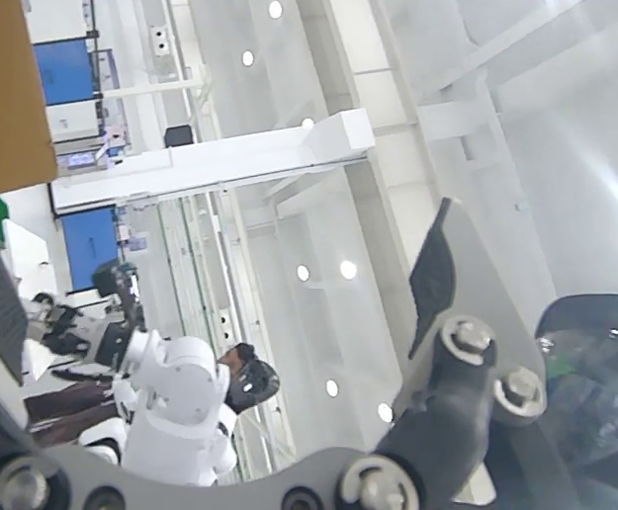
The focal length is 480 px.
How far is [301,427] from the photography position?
7.226 m

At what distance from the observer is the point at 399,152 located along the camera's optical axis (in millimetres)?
5459

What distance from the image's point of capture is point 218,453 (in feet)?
2.307

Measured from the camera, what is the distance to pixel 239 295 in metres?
7.221

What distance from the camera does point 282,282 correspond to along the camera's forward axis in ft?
23.860

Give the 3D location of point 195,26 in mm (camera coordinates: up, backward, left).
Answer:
(3492, -6666, 1661)

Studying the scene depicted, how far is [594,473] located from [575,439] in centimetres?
3.1

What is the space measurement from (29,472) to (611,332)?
593 mm

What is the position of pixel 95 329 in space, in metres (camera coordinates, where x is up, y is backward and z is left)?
(-0.105, -0.614, 0.282)

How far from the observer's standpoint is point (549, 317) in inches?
25.11

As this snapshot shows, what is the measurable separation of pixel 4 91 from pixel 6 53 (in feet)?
0.128

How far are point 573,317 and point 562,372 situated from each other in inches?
2.98

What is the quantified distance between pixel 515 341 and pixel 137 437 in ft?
2.125

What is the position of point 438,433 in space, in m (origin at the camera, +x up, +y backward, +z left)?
(-0.025, -0.077, -0.018)

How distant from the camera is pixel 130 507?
0.203 ft

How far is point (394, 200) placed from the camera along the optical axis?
5.420m

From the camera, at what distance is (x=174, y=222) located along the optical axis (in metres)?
7.406
